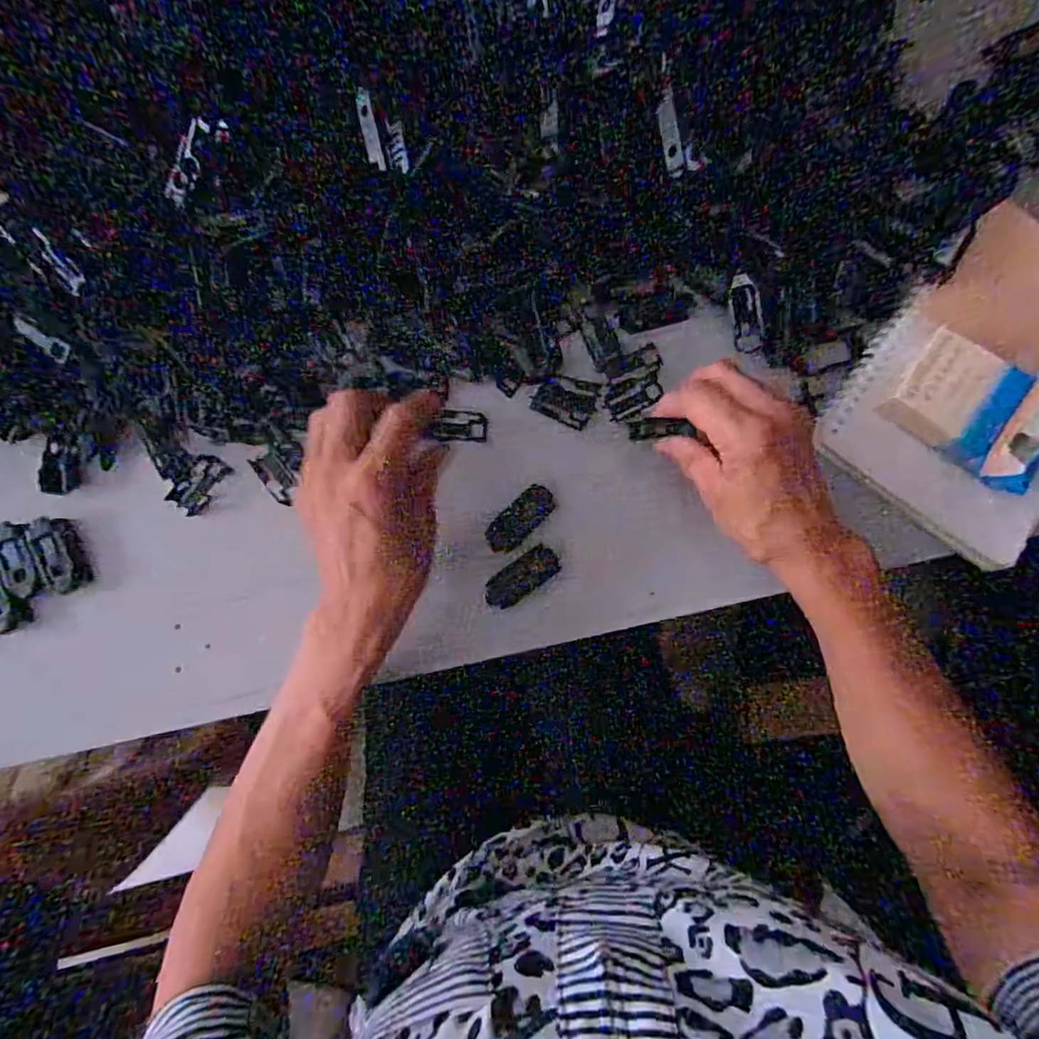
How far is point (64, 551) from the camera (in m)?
0.358
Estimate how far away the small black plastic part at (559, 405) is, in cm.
37.2
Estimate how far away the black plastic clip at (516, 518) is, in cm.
36.8
